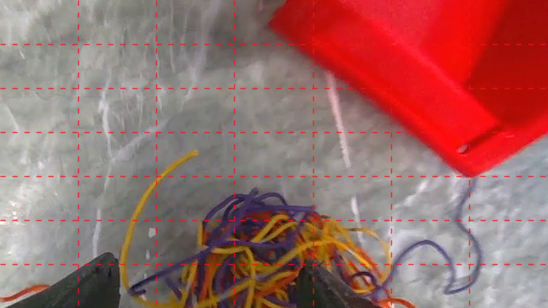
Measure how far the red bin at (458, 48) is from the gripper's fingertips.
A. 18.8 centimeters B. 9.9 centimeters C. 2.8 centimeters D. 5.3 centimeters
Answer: A. 18.8 centimeters
